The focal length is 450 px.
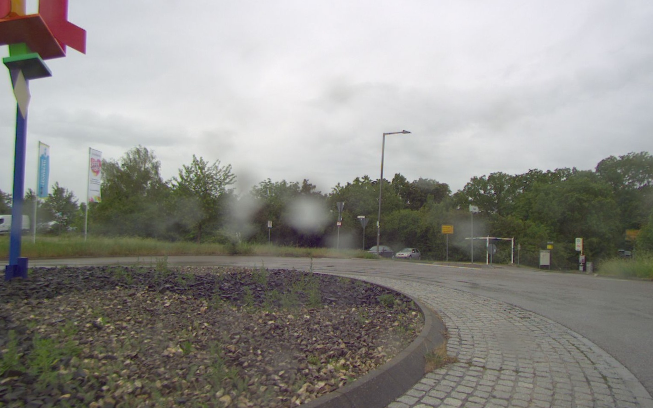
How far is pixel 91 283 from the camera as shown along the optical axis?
7.76 meters

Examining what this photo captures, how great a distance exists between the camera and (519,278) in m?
13.3

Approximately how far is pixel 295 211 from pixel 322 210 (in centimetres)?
487

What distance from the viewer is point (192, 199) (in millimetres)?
35234

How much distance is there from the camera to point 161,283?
806 centimetres

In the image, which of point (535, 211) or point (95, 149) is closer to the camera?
point (95, 149)

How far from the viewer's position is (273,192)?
69.9m

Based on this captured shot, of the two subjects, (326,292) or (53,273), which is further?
(53,273)

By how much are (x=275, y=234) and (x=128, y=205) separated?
69.7 feet

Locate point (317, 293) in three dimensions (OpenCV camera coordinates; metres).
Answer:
(-0.16, 1.46, 7.68)

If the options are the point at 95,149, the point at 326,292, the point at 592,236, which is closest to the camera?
the point at 326,292

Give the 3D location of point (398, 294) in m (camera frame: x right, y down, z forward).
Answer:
(1.34, 1.62, 8.47)

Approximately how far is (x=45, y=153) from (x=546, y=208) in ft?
206

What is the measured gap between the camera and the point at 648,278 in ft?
45.2

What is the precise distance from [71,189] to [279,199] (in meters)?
28.8

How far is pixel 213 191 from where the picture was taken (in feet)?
115

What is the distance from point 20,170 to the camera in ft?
27.9

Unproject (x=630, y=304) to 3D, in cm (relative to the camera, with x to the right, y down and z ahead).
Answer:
(589, 188, 894)

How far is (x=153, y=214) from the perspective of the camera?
48956 mm

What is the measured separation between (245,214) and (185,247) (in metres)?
34.2

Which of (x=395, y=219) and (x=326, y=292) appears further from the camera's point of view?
(x=395, y=219)

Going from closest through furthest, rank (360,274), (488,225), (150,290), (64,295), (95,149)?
(64,295) < (150,290) < (360,274) < (95,149) < (488,225)

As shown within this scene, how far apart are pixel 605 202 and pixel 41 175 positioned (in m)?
76.2
